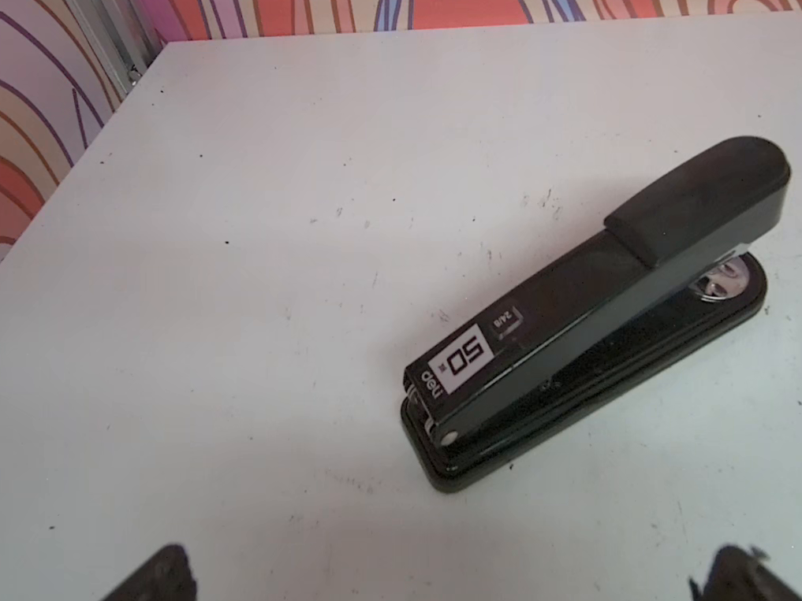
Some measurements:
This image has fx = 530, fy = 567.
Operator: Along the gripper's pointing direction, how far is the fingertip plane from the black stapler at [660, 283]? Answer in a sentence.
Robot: For the fingertips to be even with the black stapler at [660, 283], the arm must advance 0.091m.
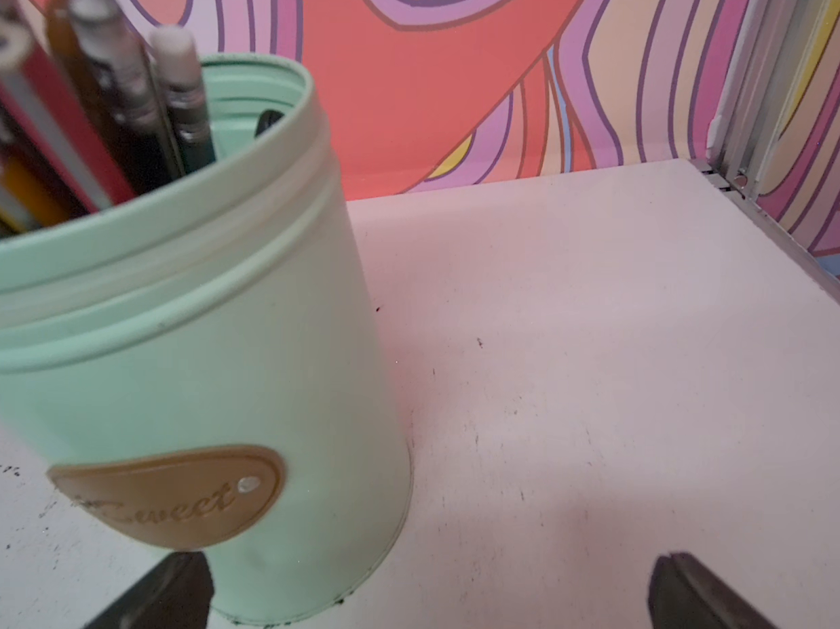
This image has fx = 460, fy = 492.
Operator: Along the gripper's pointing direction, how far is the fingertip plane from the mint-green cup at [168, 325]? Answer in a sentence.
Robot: For the fingertips to be even with the mint-green cup at [168, 325], the arm must advance 0.014m.
